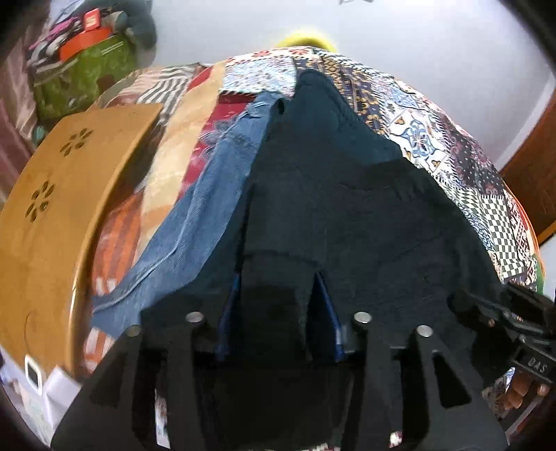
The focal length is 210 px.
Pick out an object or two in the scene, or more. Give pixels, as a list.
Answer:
- folded black pants [375, 236]
- wooden lap table [52, 194]
- yellow hoop [306, 38]

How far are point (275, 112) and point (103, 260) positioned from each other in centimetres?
26.9

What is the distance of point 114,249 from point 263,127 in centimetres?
23.0

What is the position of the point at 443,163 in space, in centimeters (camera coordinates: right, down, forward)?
(34.8, -12.7, 33.9)

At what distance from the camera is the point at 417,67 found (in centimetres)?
81.4

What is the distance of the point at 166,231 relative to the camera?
0.15 metres

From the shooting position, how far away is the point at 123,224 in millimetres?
235

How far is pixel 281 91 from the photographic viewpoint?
0.26 metres

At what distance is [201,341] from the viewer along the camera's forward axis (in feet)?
0.21

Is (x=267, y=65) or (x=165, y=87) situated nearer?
(x=267, y=65)

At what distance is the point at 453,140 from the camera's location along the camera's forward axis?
1.142ft

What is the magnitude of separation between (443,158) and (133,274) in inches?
21.28

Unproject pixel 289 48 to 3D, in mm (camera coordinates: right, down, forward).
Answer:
(23, -378, 344)

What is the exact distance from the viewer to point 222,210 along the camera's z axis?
0.16m

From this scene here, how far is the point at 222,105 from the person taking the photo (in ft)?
0.83

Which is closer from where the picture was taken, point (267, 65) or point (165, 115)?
point (267, 65)

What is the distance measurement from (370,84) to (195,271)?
1.483ft

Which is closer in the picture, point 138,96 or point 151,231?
point 151,231
